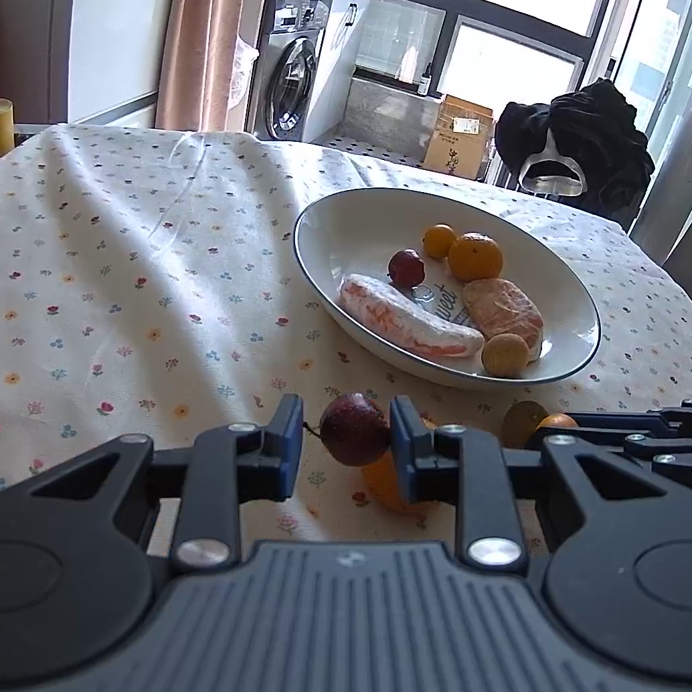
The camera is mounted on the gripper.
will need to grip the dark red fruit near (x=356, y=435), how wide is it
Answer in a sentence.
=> I'd say 0.018 m.
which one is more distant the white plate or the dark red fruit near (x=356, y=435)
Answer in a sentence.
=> The white plate is the farther one.
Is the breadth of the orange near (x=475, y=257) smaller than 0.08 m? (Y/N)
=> Y
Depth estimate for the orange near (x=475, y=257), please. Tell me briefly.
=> Somewhere near 0.341 m.
